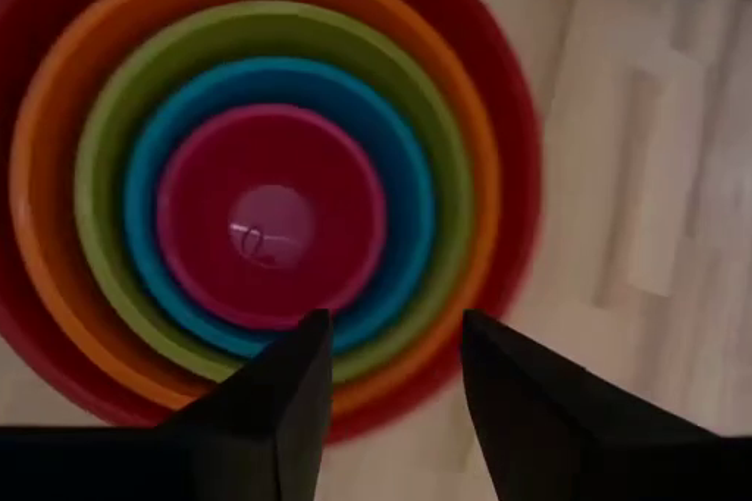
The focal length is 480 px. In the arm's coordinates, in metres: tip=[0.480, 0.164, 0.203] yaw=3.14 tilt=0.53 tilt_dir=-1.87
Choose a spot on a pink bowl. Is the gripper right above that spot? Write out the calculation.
Pink bowl: pixel (272, 185)
Spot straight below the gripper: (311, 318)
Gap right in the image ~ -0.028 m
Gap up in the image ~ 0.074 m
Image right, in the arm's axes = (cos(yaw), sin(yaw)) = (cos(3.14), sin(3.14)) = (-1.000, 0.002)
Image up, in the arm's axes = (-sin(yaw), cos(yaw)) = (-0.002, -1.000)
Move = gap right * image right + gap up * image up = -0.028 * (-1.000, 0.002) + 0.074 * (-0.002, -1.000) = (0.028, -0.074) m
New position = tip + move = (0.480, 0.164) + (0.028, -0.074) = (0.508, 0.090) m
Distance to move = sqrt(0.028**2 + (-0.074)**2) = 0.079 m
Lined up (within 0.02 m)? 0.079 >= 0.02, so no
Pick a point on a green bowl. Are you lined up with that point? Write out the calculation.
Green bowl: pixel (96, 200)
Spot straight below the gripper: (311, 318)
Gap right in the image ~ -0.105 m
Gap up in the image ~ 0.053 m
Image right, in the arm's axes = (cos(yaw), sin(yaw)) = (cos(3.14), sin(3.14)) = (-1.000, 0.002)
Image up, in the arm's axes = (-sin(yaw), cos(yaw)) = (-0.002, -1.000)
Move = gap right * image right + gap up * image up = -0.105 * (-1.000, 0.002) + 0.053 * (-0.002, -1.000) = (0.105, -0.053) m
New position = tip + move = (0.480, 0.164) + (0.105, -0.053) = (0.585, 0.111) m
Distance to move = sqrt(0.105**2 + (-0.053)**2) = 0.118 m
Lined up (within 0.02 m)? 0.118 >= 0.02, so no
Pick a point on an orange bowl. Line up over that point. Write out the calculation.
Orange bowl: pixel (40, 200)
Spot straight below the gripper: (311, 318)
Gap right in the image ~ -0.124 m
Gap up in the image ~ 0.050 m
Image right, in the arm's axes = (cos(yaw), sin(yaw)) = (cos(3.14), sin(3.14)) = (-1.000, 0.002)
Image up, in the arm's axes = (-sin(yaw), cos(yaw)) = (-0.002, -1.000)
Move = gap right * image right + gap up * image up = -0.124 * (-1.000, 0.002) + 0.050 * (-0.002, -1.000) = (0.124, -0.050) m
New position = tip + move = (0.480, 0.164) + (0.124, -0.050) = (0.604, 0.114) m
Distance to move = sqrt(0.124**2 + (-0.050)**2) = 0.134 m
Already lined up (within 0.02 m)? 0.134 >= 0.02, so no
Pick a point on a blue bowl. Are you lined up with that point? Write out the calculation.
Blue bowl: pixel (140, 200)
Spot straight below the gripper: (311, 318)
Gap right in the image ~ -0.089 m
Gap up in the image ~ 0.056 m
Image right, in the arm's axes = (cos(yaw), sin(yaw)) = (cos(3.14), sin(3.14)) = (-1.000, 0.002)
Image up, in the arm's axes = (-sin(yaw), cos(yaw)) = (-0.002, -1.000)
Move = gap right * image right + gap up * image up = -0.089 * (-1.000, 0.002) + 0.056 * (-0.002, -1.000) = (0.089, -0.056) m
New position = tip + move = (0.480, 0.164) + (0.089, -0.056) = (0.569, 0.108) m
Distance to move = sqrt(0.089**2 + (-0.056)**2) = 0.105 m
Lined up (within 0.02 m)? 0.105 >= 0.02, so no
